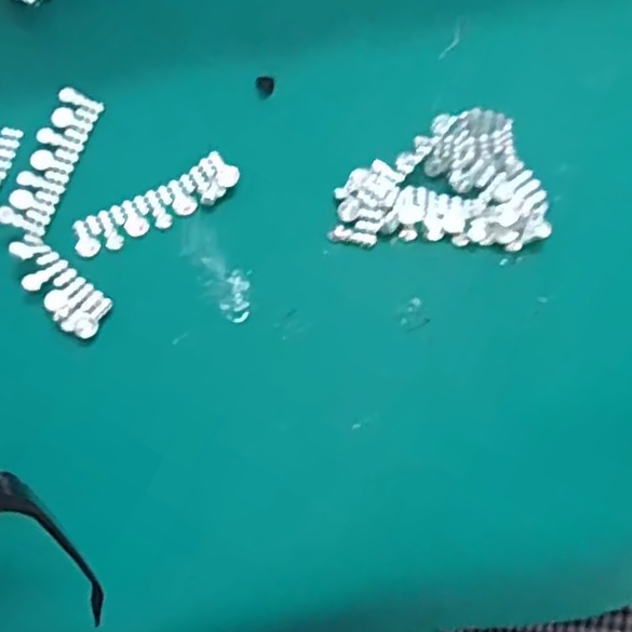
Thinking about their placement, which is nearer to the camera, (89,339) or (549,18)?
(89,339)

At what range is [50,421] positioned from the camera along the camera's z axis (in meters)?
0.30

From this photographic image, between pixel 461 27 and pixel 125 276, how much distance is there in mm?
213

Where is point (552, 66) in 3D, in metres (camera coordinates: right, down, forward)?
(0.118, -0.125, 0.382)

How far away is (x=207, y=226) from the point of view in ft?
1.11

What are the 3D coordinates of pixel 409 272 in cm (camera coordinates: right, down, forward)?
(4.3, -2.0, 33.9)

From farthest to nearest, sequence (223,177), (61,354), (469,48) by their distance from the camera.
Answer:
(469,48) → (223,177) → (61,354)

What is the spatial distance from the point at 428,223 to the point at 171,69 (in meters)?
0.15

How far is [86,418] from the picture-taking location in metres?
0.30

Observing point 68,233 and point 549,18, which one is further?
point 549,18

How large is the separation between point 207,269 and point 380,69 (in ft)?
0.45

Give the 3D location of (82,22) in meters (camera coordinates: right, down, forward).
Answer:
(-0.120, -0.150, 0.379)

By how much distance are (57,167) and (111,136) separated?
30 mm

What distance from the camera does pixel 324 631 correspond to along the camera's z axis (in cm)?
32.5

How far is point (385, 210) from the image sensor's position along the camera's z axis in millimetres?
339

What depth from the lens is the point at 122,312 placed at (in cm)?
32.0

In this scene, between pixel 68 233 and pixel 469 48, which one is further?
pixel 469 48

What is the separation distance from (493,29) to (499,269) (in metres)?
0.13

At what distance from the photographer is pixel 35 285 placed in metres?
0.32

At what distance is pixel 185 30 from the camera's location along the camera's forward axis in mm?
383

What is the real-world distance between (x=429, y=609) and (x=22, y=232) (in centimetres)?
25.1

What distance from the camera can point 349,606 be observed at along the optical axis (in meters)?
0.33

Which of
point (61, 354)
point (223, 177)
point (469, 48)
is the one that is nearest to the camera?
point (61, 354)
